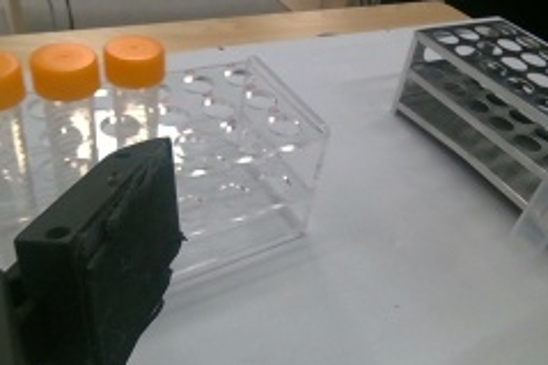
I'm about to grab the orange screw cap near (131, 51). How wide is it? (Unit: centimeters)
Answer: 1.9 centimeters
